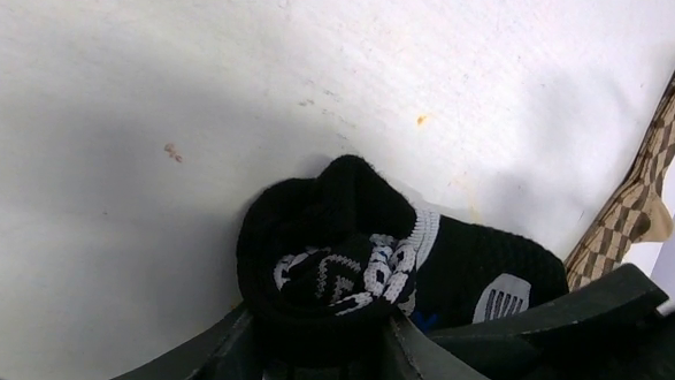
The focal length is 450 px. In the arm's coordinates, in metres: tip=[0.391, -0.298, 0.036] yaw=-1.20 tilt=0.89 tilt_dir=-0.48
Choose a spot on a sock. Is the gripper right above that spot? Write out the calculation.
Sock: at (337, 252)
Going straight down, the gripper lands at: (278, 283)
Offset right in the picture ≈ -0.002 m
Offset up in the picture ≈ 0.022 m
Picture right, in the arm's axes = (cos(yaw), sin(yaw)) = (cos(-1.20), sin(-1.20)) = (0.362, -0.932)
Picture up, in the arm's axes = (-sin(yaw), cos(yaw)) = (0.932, 0.362)
Move = offset right × picture right + offset up × picture up = -0.002 × (0.362, -0.932) + 0.022 × (0.932, 0.362) = (0.020, 0.010) m
Goal = tip + move = (0.391, -0.298) + (0.020, 0.010) = (0.411, -0.288) m
Distance to move = √(0.020² + 0.010²) = 0.022 m
Lined up (within 0.02 m)? 0.022 ≥ 0.02, so no
